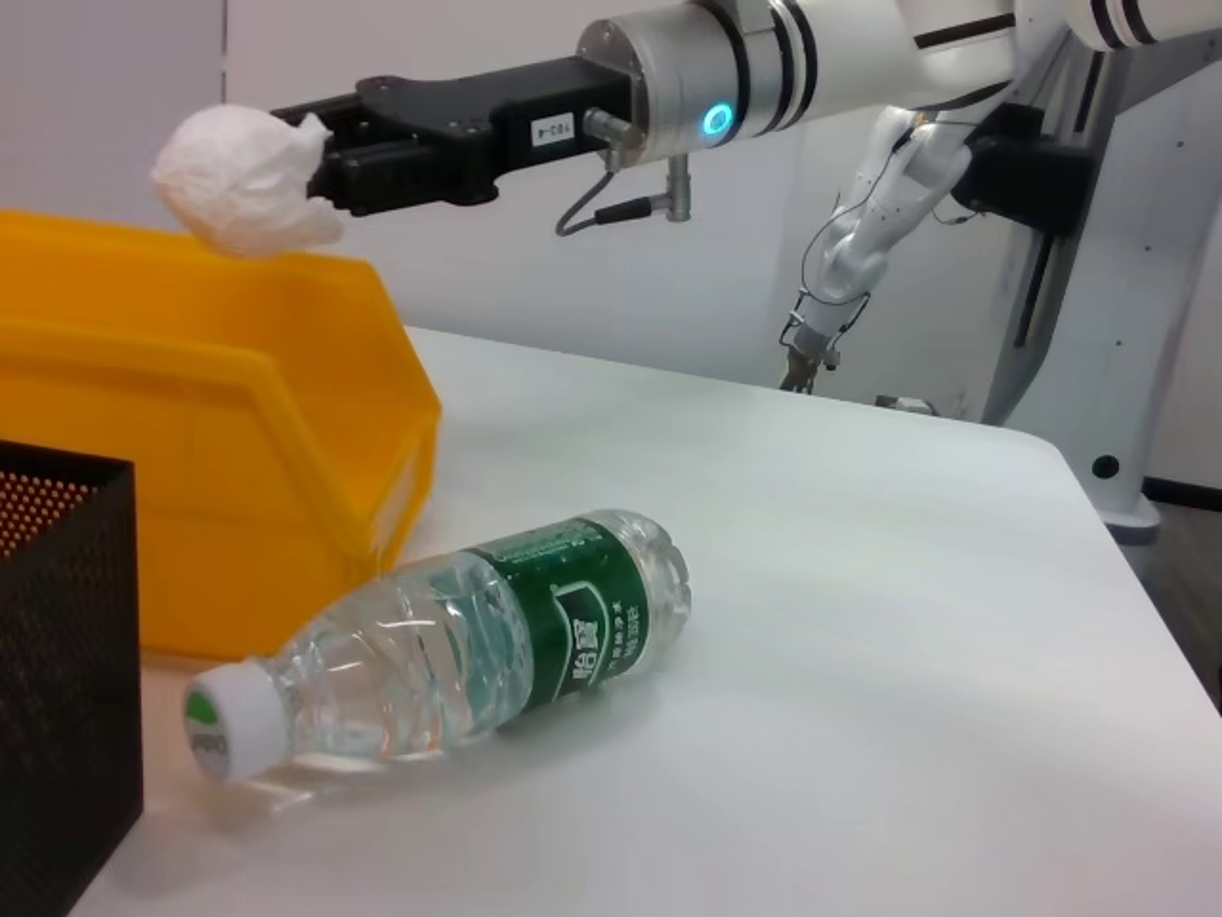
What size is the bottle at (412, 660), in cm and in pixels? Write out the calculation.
Physical size ≈ 17.6 cm
Edge pixels: (191, 745), (681, 558)
Size in the image = sqrt((681 - 191)^2 + (745 - 558)^2) = 524 px
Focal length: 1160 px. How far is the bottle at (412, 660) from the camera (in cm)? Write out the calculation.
Distance = focal length * physical size / size in the image = 1160 * 17.6 / 524 = 39.0 cm
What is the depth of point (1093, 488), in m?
1.950
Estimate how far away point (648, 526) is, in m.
0.422
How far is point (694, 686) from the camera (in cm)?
43.9
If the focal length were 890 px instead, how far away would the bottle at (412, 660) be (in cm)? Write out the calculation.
Distance = focal length * physical size / size in the image = 890 * 17.6 / 524 = 29.9 cm
